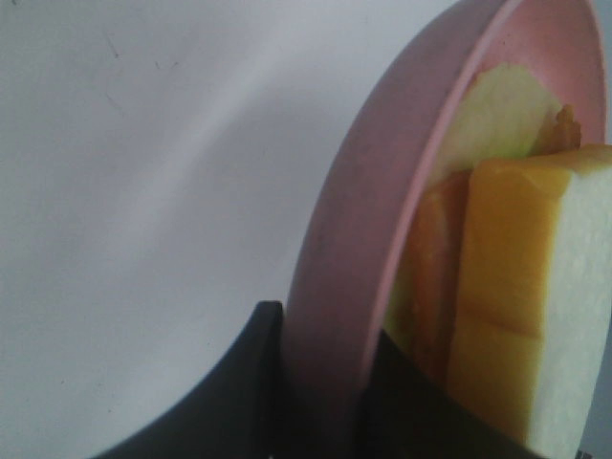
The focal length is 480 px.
[request] What's the depth of the spot at 60,15 in this frame in centimetres? Number only.
[reply] 21.0
[request] Range to the pink plate @ 354,249 in centimetres? Number only.
[reply] 8.0
[request] How far away does the sandwich @ 516,306 sit from the point where this was shot in centimetres? Number only.
[reply] 10.3
[request] Is the spot at 418,283 farther from the camera than the spot at 262,68, or is it the other way around?
[reply] spot at 262,68
[request] Which one is farther, camera-wise: the spot at 173,208 or the spot at 449,264?
[reply] spot at 173,208
[request] Report the depth value at the spot at 185,112. Report lengths in centimetres. Number only.
[reply] 25.7
